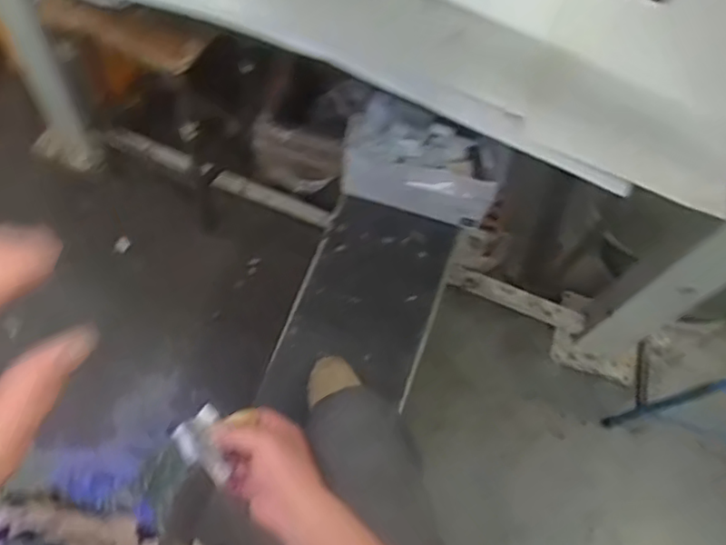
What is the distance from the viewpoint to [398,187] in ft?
4.197

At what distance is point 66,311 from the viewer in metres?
1.508

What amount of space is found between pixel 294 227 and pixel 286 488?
3.470 ft

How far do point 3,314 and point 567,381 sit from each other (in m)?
1.326

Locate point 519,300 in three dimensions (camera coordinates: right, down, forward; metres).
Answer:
(0.364, 0.066, 1.566)

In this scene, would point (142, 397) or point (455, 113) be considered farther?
point (142, 397)

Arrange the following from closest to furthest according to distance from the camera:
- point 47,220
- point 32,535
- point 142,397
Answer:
point 32,535 → point 142,397 → point 47,220

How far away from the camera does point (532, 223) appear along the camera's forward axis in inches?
65.58

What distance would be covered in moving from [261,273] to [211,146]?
1.115ft

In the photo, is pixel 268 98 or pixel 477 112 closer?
pixel 477 112

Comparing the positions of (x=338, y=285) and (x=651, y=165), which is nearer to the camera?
(x=651, y=165)

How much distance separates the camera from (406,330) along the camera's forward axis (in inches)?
48.20

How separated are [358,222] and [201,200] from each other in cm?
41.3

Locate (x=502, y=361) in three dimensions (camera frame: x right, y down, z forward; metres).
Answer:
(0.322, 0.208, 1.552)

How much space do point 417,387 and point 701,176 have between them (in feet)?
2.465

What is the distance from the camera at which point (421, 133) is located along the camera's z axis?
1271 millimetres

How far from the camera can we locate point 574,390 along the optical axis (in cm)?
153.4

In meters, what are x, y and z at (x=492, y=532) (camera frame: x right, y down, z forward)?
(0.292, 0.595, 1.502)

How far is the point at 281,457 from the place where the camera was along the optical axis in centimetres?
57.1

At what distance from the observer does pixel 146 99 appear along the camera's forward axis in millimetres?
1564

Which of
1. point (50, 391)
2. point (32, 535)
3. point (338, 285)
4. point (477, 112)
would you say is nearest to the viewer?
point (50, 391)

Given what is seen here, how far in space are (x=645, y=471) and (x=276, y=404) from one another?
33.95 inches

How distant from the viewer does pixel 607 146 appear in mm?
1116
